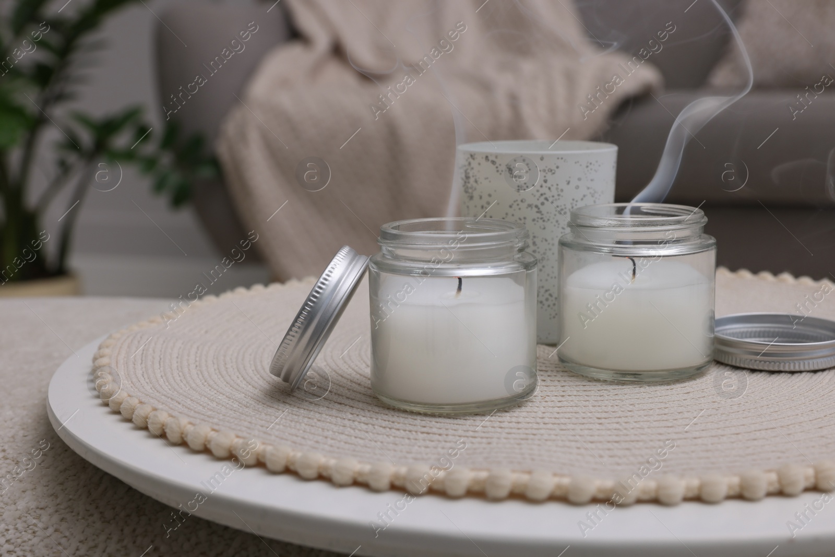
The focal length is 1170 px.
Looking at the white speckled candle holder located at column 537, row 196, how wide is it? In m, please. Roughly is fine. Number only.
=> 0.07
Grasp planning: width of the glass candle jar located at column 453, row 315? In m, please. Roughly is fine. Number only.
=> 0.06
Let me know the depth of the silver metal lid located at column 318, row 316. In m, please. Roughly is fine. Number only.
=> 0.46
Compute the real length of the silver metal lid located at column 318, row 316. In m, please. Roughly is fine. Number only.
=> 0.06
